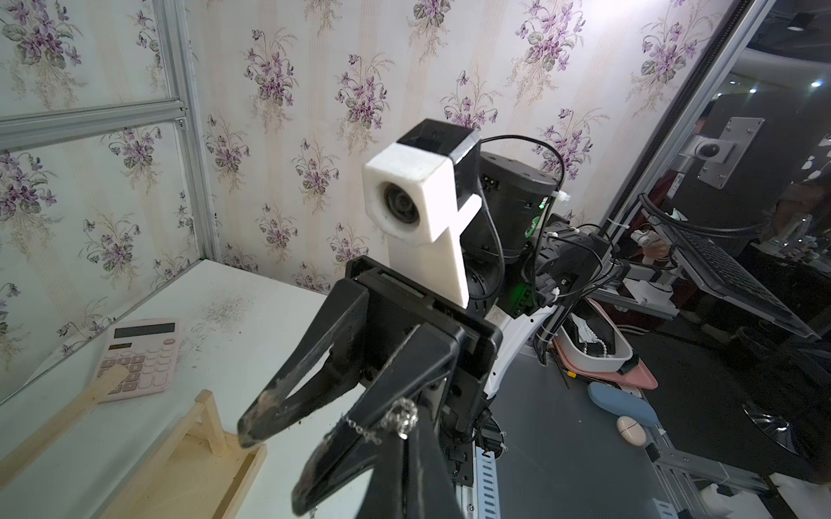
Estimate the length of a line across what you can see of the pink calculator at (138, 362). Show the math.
Actual size ≈ 15.2 cm
Opposite edges: (133, 320), (142, 395)
Size in pixels = √((142 - 133)² + (395 - 320)²) = 76 px
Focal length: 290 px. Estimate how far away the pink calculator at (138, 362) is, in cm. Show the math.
Distance from the camera = focal length × actual size / size in pixels = 290 × 15.2 / 76 = 58.0 cm
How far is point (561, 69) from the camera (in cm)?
56.6
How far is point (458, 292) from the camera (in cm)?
16.6
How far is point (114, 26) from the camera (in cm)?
53.1
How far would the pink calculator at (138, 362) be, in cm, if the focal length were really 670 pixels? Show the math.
Distance from the camera = focal length × actual size / size in pixels = 670 × 15.2 / 76 = 134.0 cm
